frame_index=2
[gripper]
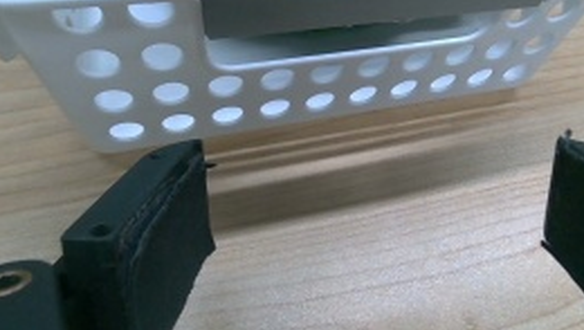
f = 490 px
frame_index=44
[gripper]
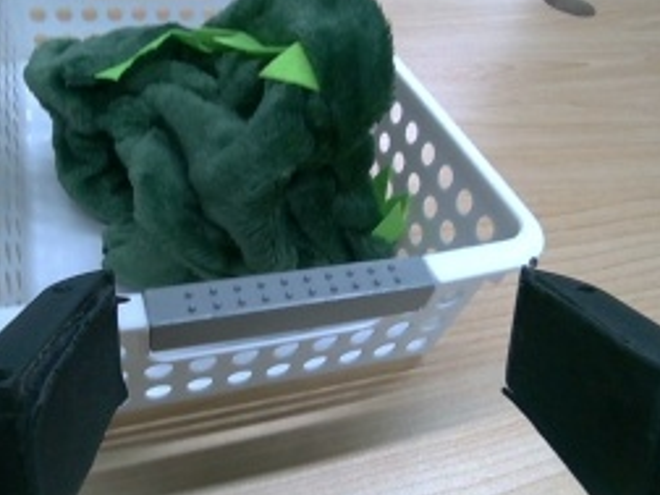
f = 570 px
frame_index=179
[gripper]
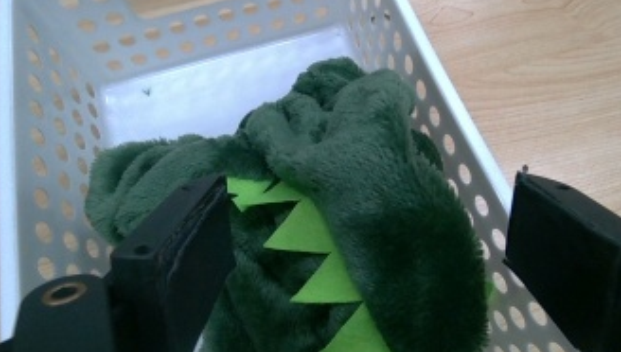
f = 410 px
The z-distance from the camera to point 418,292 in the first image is 5.4 inches.
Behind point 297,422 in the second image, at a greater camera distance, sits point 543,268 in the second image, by 3.5 inches.
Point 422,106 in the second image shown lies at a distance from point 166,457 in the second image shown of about 6.4 inches.
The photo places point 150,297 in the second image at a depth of 5.3 inches.
